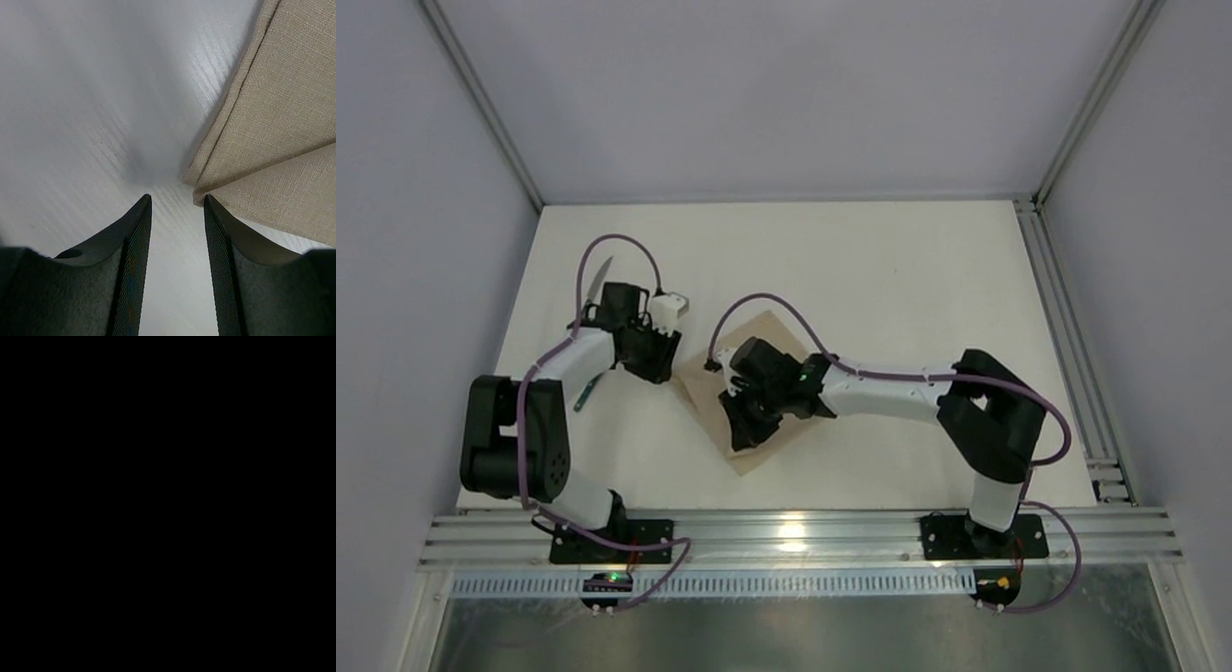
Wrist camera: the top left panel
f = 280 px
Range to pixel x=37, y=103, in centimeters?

I'd say 14.4 cm.

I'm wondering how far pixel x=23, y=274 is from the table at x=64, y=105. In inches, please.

roughly 4.8 in

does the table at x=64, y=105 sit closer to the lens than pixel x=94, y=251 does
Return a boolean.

False

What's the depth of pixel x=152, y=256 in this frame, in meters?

Somewhere near 0.181 m.

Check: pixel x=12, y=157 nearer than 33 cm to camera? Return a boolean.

True

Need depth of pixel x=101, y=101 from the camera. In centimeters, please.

It's roughly 14.4 cm from the lens.

